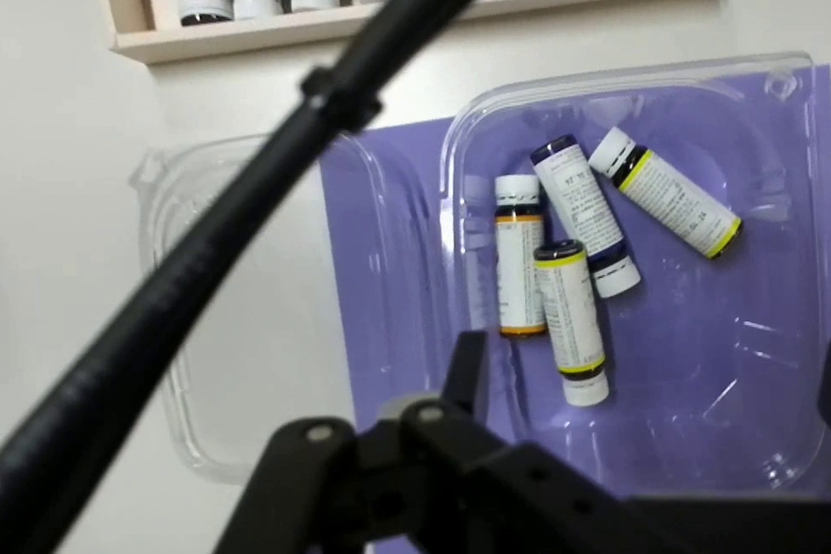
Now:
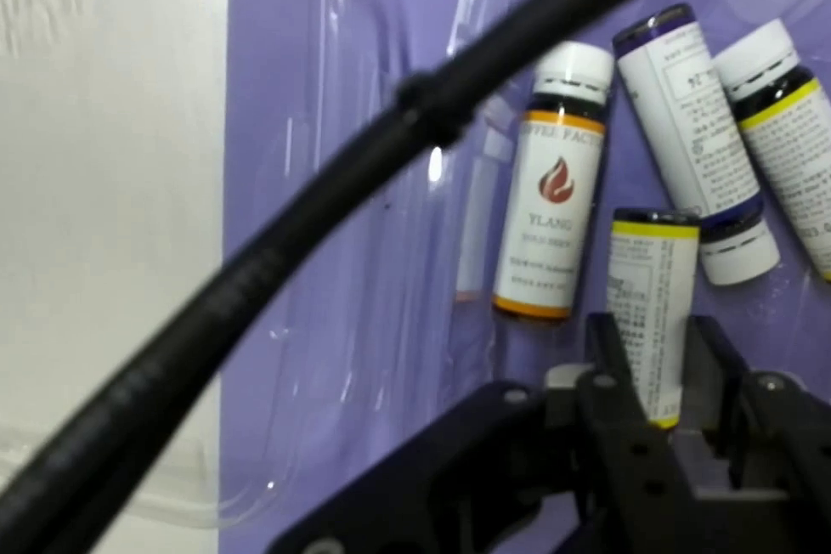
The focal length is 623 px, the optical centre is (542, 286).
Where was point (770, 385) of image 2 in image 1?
on the gripper
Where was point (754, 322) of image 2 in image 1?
[674, 305]
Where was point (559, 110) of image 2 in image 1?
[512, 213]
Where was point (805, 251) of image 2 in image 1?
[690, 245]
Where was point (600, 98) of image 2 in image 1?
[533, 200]
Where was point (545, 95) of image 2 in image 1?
[503, 207]
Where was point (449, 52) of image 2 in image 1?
[446, 193]
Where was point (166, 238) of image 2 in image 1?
[315, 336]
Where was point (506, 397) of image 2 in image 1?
on the gripper
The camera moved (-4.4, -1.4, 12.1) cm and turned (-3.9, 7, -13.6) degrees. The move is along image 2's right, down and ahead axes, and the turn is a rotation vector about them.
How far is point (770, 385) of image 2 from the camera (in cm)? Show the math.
Match in image 1: it moves with the camera, so can't triangulate
Estimated depth ≈ 12.7 cm
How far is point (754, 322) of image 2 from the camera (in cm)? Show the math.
Match in image 1: (674, 305)
Lens distortion: small
With the camera's turn undone = (674, 305) rotated by (3.9, -7, 13.6) degrees = (594, 284)
Shift in x = 594 − 754 = -160 px
Pixels from centre = 594 − 542 = 52 px
Depth = (focal length × move right − pixels from centre × move ahead) ÷ shift = (623 × (-4.4) − 52 × 12.1) ÷ (-160) = (-2741.2 − 629.2) ÷ (-160) = -3370.4 ÷ (-160) = 21.1 cm
